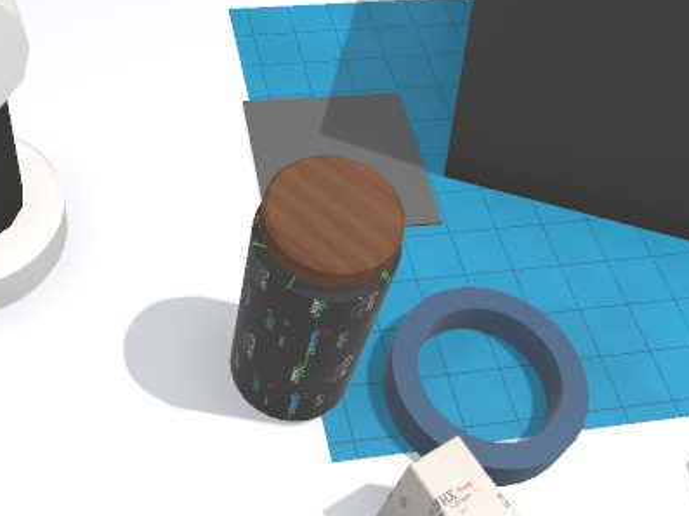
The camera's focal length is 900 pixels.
How much distance separates the camera from point column 561, row 365?
[A] 27 centimetres
[B] 50 centimetres
Answer: B
I want to know how far point column 561, row 365 is from point column 334, row 287.
[A] 12 centimetres
[B] 18 centimetres
[C] 8 centimetres
[D] 5 centimetres
Answer: B
How far off is point column 174, row 82 from whoever took this picture?
[A] 30 centimetres
[B] 8 centimetres
[C] 15 centimetres
[D] 60 centimetres
Answer: D
Let me know whether point column 512, row 52 is farther from the camera than 20 centimetres.
[A] No
[B] Yes
Answer: B
If I'm looking through this camera, how far away is point column 401, row 164?
[A] 59 centimetres
[B] 117 centimetres
[C] 232 centimetres
Answer: A
What's the length of the vector from point column 401, row 164 to point column 439, row 320?
[A] 12 centimetres
[B] 25 centimetres
Answer: A
What's the distance between point column 387, row 327 and point column 174, row 82?
[A] 6 centimetres
[B] 42 centimetres
[C] 22 centimetres
[D] 12 centimetres
Answer: C
